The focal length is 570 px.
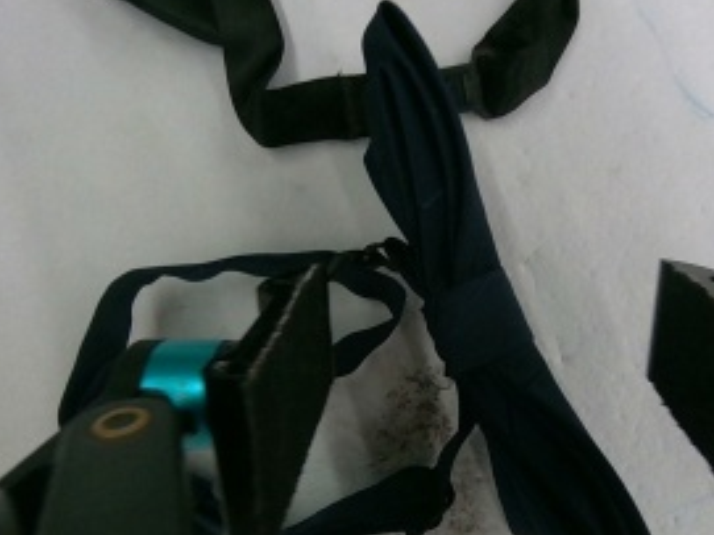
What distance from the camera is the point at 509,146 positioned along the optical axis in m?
0.140

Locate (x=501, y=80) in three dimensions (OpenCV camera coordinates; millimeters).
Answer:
(34, -44, 132)

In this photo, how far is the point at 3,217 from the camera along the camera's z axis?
14.6cm

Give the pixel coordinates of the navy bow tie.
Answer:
(467, 322)

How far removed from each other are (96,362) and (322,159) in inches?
2.61

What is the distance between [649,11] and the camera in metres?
0.143

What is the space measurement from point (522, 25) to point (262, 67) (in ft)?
0.206

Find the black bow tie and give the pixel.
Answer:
(309, 96)

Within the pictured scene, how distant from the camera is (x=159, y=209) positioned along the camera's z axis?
0.144 m

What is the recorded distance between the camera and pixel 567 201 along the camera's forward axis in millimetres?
137

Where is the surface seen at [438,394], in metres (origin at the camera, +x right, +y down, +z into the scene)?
(0.019, 0.030, 0.132)

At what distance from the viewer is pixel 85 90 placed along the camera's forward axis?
0.490 ft

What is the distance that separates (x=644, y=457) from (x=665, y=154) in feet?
0.246

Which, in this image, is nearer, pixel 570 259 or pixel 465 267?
pixel 465 267

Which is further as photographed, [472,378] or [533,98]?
[533,98]

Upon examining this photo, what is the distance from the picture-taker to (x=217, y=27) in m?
0.137

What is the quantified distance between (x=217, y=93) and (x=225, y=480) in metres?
0.103

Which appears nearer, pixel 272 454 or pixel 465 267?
pixel 272 454

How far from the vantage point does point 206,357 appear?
78 mm
